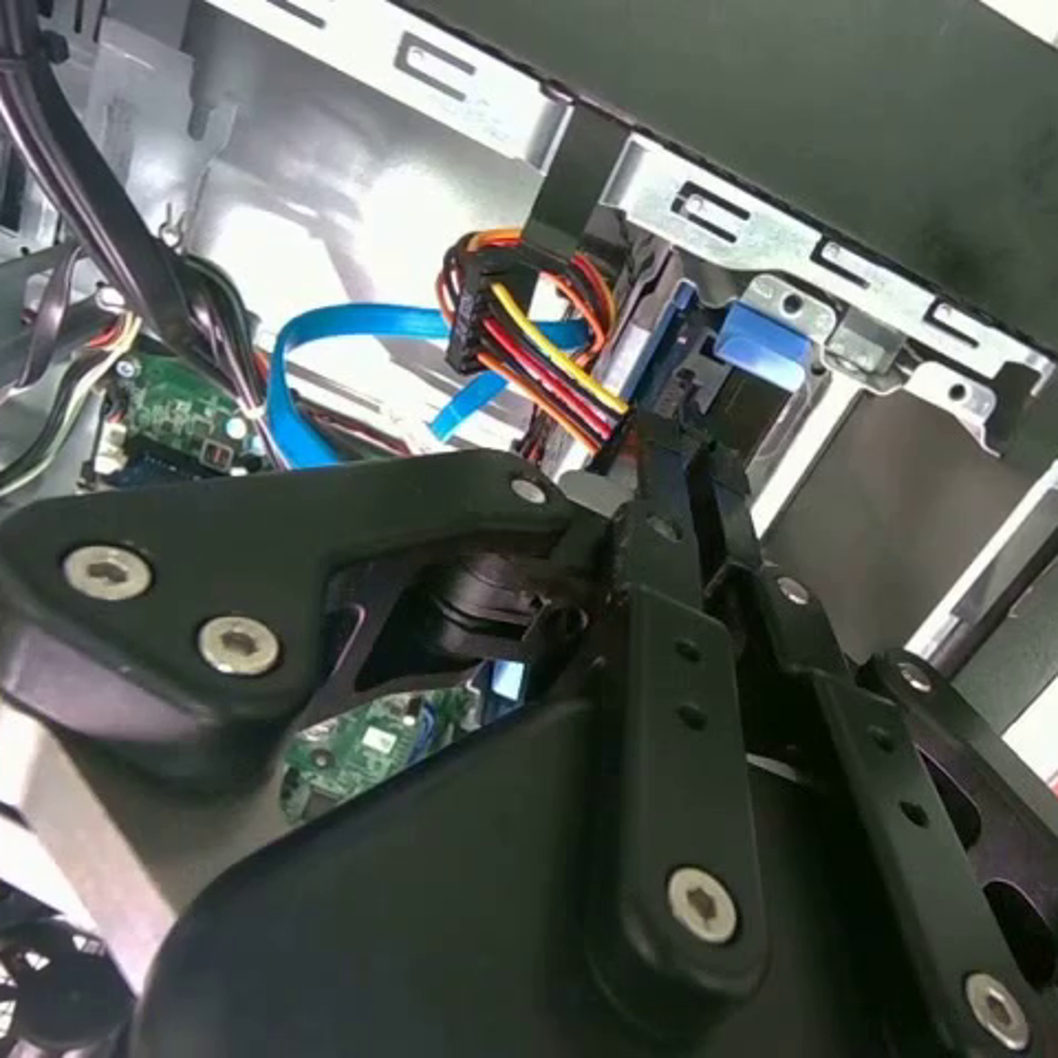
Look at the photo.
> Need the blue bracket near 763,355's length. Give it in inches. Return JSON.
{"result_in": 0.7}
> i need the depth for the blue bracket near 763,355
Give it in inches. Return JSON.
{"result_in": 6.2}
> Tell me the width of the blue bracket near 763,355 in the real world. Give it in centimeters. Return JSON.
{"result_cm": 1.0}
